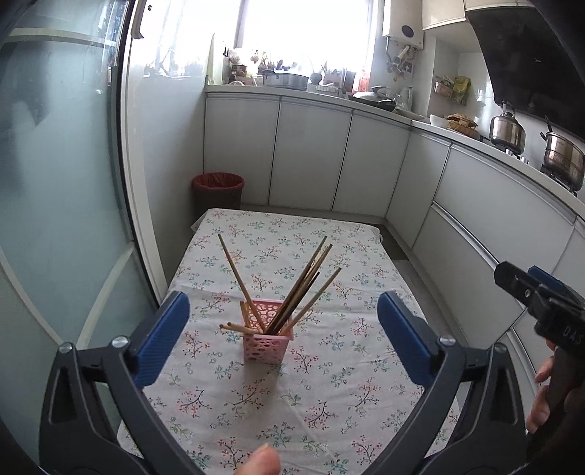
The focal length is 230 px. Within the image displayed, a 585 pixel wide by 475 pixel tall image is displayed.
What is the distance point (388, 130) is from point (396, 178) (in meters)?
0.320

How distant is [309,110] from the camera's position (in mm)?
1060

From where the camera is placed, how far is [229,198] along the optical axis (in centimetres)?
101.8

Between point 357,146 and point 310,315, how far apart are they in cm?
104.5

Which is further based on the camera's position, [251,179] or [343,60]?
[343,60]

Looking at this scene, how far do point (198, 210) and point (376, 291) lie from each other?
2.938ft

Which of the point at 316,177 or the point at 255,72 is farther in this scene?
the point at 255,72

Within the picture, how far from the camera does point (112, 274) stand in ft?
0.971

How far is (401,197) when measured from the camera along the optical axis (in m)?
1.249

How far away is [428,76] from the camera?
3.698ft

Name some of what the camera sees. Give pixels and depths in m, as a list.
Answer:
- wooden chopsticks (300, 288): 0.327 m
- red waste bin (218, 188): 0.971 m
- pink perforated plastic basket (267, 341): 0.307 m
- white cabinet run (311, 154): 1.193 m

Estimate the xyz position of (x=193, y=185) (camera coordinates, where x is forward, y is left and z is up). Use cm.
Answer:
(101.4, 43.1, 21.5)

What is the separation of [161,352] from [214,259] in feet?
1.633

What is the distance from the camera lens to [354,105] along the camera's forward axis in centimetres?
104.1

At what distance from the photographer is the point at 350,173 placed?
1.263 meters

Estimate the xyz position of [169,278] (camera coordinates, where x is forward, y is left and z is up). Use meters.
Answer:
(0.810, 0.456, -0.196)

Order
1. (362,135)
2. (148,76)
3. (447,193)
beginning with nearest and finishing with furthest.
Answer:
1. (148,76)
2. (447,193)
3. (362,135)

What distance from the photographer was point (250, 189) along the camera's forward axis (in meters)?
1.292
